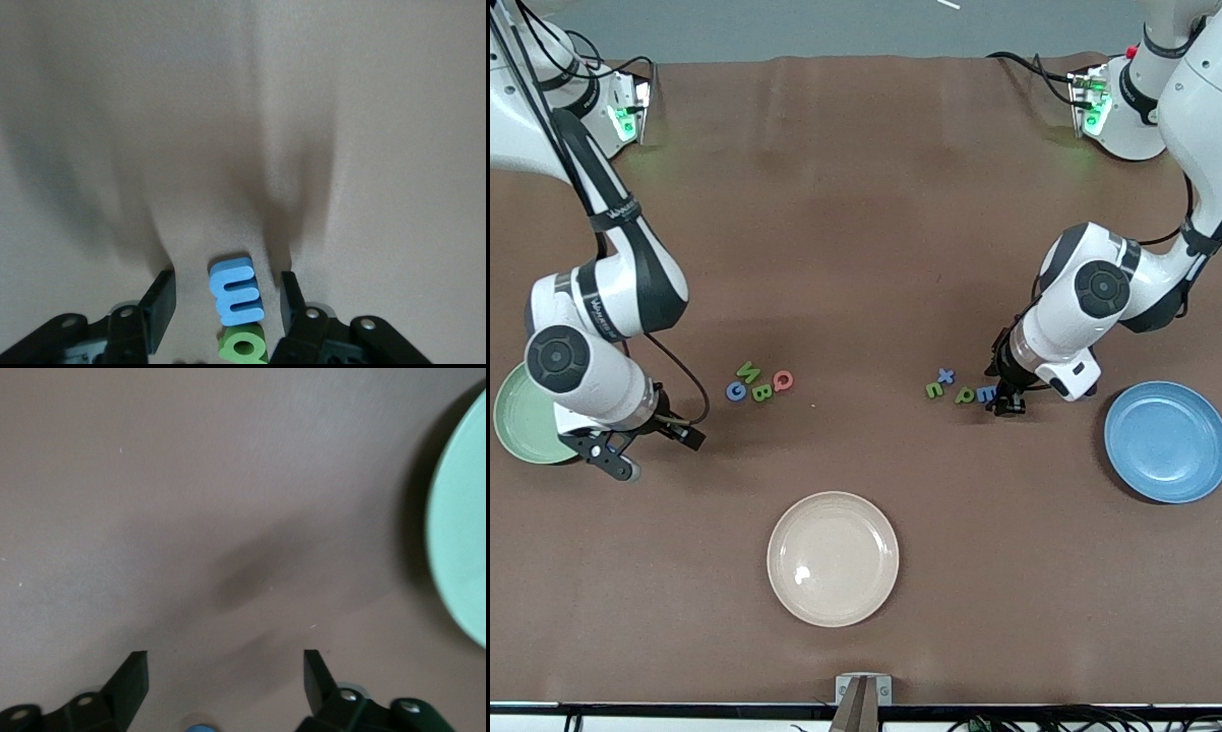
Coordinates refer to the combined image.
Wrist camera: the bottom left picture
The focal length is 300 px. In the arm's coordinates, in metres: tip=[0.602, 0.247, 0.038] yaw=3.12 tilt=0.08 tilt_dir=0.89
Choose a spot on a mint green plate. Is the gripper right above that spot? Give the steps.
Mint green plate: pixel (463, 542)
Where the gripper would land: (231, 625)
Offset right in the image ≈ 0.152 m
Offset up in the image ≈ 0.057 m
Image right, in the arm's axes = (cos(yaw), sin(yaw)) = (cos(3.12), sin(3.12)) = (-1.000, 0.022)
Image up, in the arm's axes = (-sin(yaw), cos(yaw)) = (-0.022, -1.000)
Move = offset right × image right + offset up × image up = 0.152 × (-1.000, 0.022) + 0.057 × (-0.022, -1.000) = (-0.153, -0.054) m
Target = tip + move = (0.602, 0.247) + (-0.153, -0.054) = (0.449, 0.193) m
Distance to move = √((-0.153)² + (-0.054)²) = 0.162 m
Lined up (within 0.02 m)? 0.162 ≥ 0.02, so no
